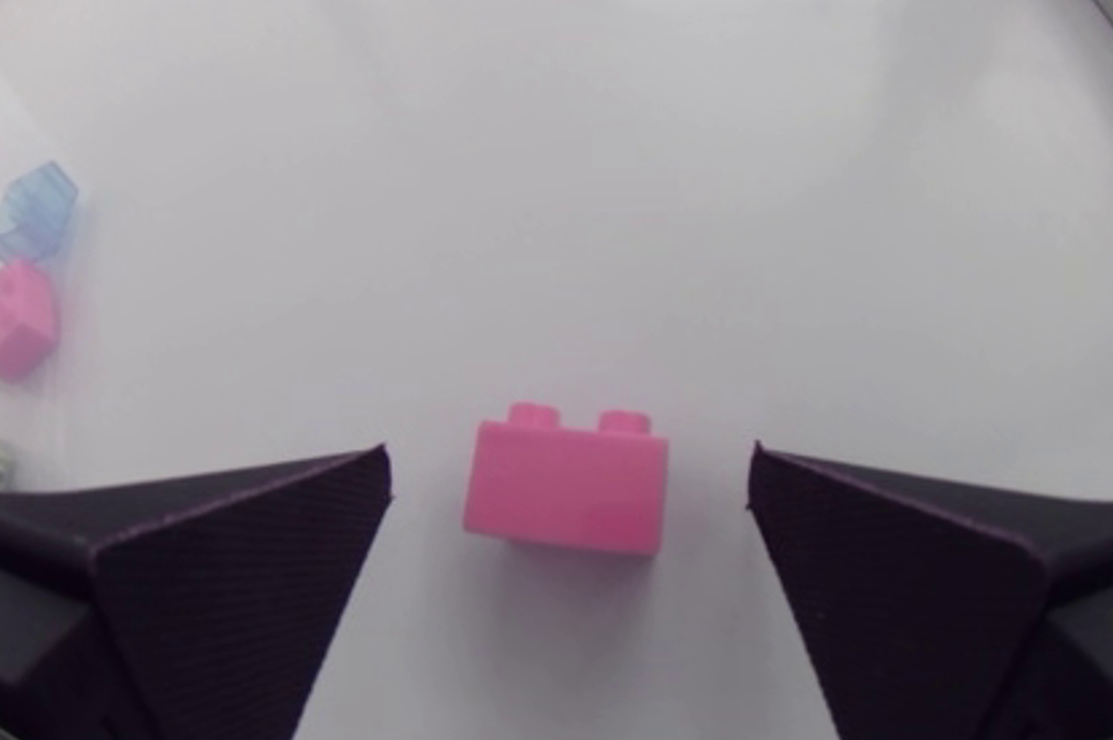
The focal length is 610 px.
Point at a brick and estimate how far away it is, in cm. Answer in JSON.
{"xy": [569, 494], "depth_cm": 9.3}
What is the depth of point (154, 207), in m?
0.174
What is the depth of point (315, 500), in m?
0.078
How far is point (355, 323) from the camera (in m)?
0.145
